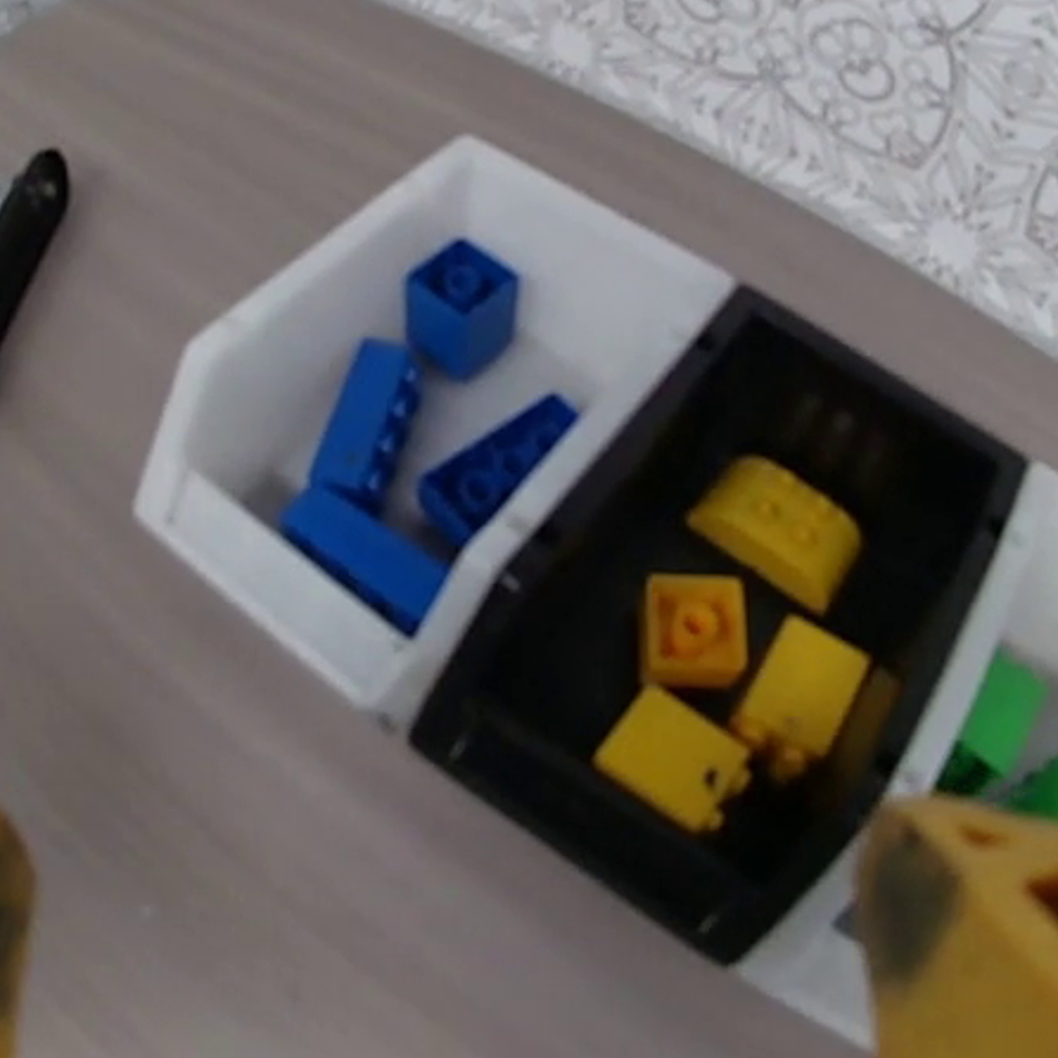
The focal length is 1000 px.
Q1. From where this photo was taken, how far away is the containers?
A1. ~11.7 inches.

Q2. Give me the longest visible dimension of one of the containers.
A2. ~7.3 inches.

